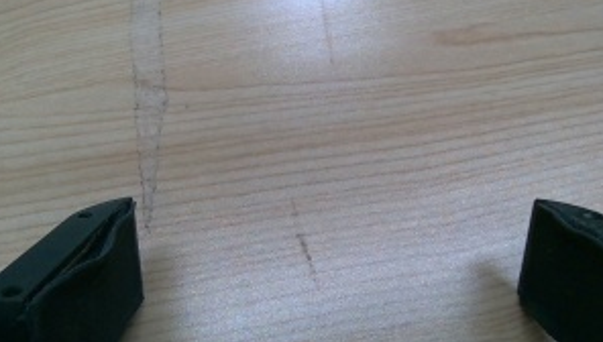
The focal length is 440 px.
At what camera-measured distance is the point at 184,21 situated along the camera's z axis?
0.475 feet

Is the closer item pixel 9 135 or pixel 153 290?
pixel 153 290

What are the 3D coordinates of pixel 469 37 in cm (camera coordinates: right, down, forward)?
(5.3, -4.2, 14.2)

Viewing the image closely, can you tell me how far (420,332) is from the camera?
0.097m

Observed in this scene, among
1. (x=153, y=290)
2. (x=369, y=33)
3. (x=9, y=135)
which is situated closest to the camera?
(x=153, y=290)

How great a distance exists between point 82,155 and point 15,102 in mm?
30

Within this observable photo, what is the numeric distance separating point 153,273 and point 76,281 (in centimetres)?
3.8

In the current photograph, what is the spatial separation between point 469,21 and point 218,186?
97 millimetres

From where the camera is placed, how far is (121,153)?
0.119 meters

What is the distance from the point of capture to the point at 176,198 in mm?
113

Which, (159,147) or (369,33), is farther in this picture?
(369,33)

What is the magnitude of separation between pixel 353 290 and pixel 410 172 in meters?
0.036

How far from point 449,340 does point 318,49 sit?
9.0 centimetres

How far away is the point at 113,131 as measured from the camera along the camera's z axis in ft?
0.404

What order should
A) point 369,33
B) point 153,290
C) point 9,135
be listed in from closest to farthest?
point 153,290
point 9,135
point 369,33

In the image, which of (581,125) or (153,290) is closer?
(153,290)

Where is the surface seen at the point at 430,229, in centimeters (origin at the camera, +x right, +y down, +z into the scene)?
(3.2, 1.4, 10.9)

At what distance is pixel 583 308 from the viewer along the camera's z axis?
73 mm

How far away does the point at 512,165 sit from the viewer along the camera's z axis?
0.119 metres

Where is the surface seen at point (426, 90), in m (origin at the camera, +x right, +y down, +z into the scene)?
(0.036, -0.023, 0.131)

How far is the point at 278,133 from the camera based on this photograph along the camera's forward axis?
0.404 ft

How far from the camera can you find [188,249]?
0.106m

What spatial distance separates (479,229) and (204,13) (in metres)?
0.107
